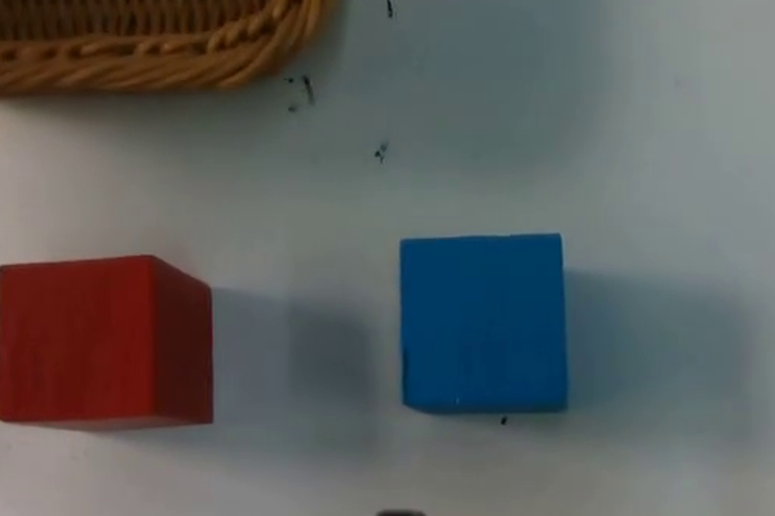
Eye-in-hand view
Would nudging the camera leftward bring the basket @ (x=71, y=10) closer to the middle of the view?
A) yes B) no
A
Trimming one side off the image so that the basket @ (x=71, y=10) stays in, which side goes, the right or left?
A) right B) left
A
